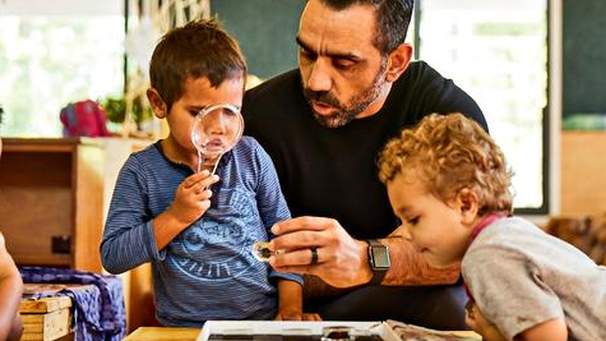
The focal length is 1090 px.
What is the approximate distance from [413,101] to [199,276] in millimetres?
729

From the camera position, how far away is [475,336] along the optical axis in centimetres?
175

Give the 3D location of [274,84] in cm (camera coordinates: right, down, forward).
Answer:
(-7, -20, 260)

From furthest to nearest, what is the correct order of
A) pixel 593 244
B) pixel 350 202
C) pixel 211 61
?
pixel 593 244, pixel 350 202, pixel 211 61

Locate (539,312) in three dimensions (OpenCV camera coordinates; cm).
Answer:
(32, 19, 148)

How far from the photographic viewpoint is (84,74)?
384 inches

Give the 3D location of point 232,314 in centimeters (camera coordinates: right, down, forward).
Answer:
(-14, 28, 210)

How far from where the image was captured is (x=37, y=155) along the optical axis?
4.03 m

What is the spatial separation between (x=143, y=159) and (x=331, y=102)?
459 mm

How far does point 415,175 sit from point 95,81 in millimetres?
8365

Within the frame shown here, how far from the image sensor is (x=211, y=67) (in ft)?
6.76

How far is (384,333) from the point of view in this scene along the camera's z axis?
154cm

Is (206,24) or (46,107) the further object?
(46,107)

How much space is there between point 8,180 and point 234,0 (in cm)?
572

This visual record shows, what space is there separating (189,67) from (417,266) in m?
0.64

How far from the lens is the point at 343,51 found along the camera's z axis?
2.34 meters

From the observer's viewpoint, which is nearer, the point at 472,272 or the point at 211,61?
the point at 472,272

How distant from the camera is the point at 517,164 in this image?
9.54 meters

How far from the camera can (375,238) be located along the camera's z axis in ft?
8.22

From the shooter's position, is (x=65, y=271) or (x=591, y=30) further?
(x=591, y=30)

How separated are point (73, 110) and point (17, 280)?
2611 mm

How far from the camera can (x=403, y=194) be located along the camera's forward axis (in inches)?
65.6

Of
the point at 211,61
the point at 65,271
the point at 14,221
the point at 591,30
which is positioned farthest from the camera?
the point at 591,30
